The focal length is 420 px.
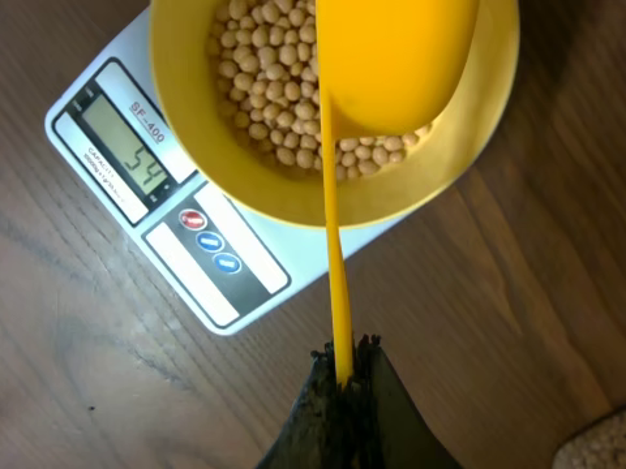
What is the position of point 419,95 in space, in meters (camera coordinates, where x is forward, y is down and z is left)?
(0.108, -0.036, -0.028)

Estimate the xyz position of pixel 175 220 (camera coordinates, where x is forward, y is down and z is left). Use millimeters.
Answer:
(225, -7, 71)

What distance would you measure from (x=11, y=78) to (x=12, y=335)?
0.155 meters

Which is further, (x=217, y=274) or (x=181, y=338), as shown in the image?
(x=181, y=338)

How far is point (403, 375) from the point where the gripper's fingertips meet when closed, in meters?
0.168

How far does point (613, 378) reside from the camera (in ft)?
0.759

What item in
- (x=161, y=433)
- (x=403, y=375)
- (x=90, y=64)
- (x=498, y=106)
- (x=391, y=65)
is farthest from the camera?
(x=161, y=433)

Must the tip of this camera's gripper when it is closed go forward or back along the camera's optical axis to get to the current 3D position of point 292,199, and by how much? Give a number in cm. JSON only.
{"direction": "forward", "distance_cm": 6.9}

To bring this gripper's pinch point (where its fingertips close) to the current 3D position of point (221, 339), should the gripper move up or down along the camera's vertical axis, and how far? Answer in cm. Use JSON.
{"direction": "down", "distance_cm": 2.8}

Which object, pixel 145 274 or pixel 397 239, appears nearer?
pixel 397 239

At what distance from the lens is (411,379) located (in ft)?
0.812

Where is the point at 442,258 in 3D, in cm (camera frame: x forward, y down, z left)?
(22.8, 1.3, -7.1)

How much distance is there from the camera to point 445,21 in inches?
3.87

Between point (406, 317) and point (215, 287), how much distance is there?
0.107 meters

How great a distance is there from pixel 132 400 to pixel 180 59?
0.219 m

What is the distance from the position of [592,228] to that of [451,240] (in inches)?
2.91

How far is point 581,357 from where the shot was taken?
0.231 meters

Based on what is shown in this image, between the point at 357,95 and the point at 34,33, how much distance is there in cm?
21.1

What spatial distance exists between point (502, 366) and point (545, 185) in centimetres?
10.6

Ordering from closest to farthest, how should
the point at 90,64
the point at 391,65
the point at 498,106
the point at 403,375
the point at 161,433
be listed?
1. the point at 391,65
2. the point at 498,106
3. the point at 90,64
4. the point at 403,375
5. the point at 161,433

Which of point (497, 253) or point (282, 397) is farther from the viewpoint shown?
point (282, 397)

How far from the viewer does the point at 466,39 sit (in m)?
0.105

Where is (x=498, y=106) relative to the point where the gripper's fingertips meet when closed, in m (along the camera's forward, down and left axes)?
(0.035, -0.075, -0.054)

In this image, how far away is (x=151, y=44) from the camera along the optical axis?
0.465 ft

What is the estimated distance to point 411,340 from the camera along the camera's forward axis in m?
0.242

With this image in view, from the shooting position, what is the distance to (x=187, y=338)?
26.0 cm

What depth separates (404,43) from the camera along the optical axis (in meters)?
0.101
